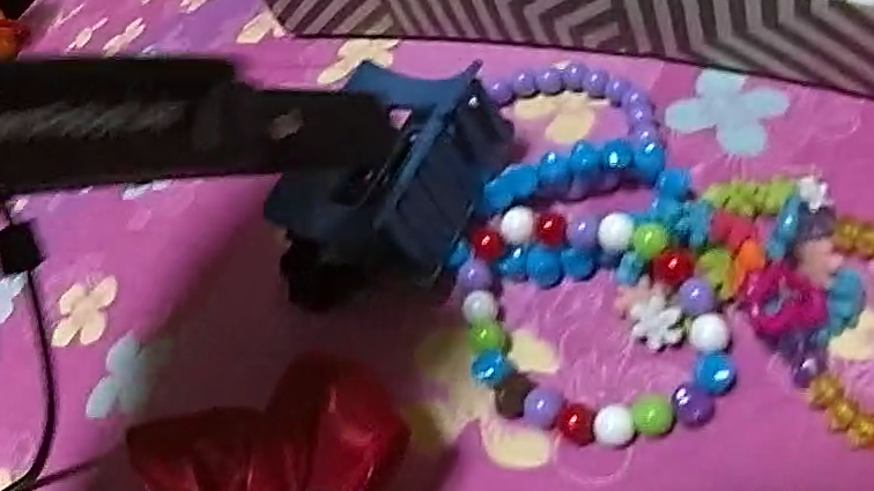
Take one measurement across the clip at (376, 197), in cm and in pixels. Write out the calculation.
True size ≈ 7.9 cm
Edge pixels: (316, 307), (442, 79)
Size in the image = √((442 − 316)² + (307 − 79)²) = 260 px
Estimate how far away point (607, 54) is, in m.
0.237
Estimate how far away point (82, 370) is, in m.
0.236
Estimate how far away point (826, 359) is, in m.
0.157
